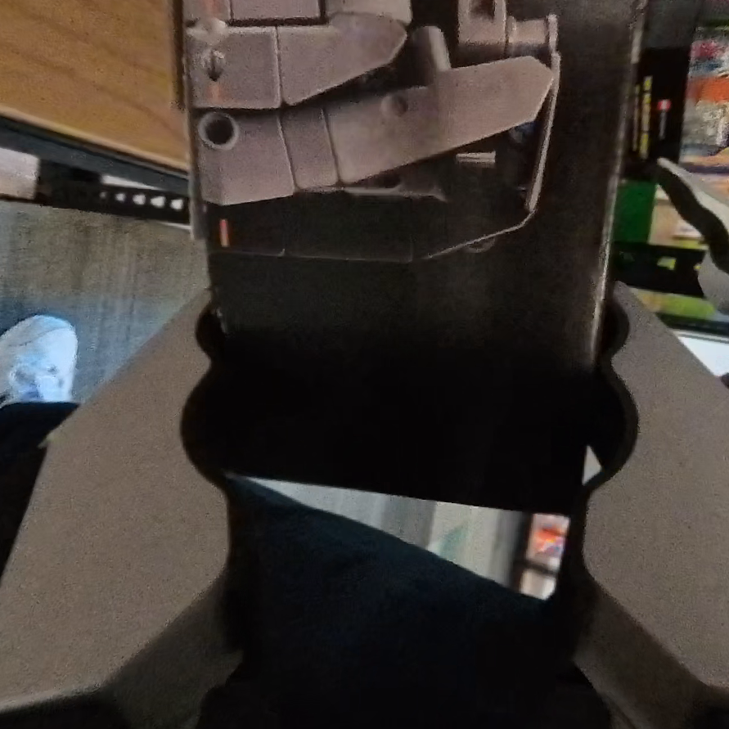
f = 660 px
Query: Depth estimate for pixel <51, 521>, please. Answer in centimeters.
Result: ~8.3 cm.
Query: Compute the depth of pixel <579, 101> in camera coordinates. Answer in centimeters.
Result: ~8.9 cm.
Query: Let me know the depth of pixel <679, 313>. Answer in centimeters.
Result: ~75.7 cm.
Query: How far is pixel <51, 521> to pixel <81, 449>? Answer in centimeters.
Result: ~1.3 cm.
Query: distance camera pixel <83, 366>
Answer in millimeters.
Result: ~1031 mm.
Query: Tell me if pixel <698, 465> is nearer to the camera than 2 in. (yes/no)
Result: No.
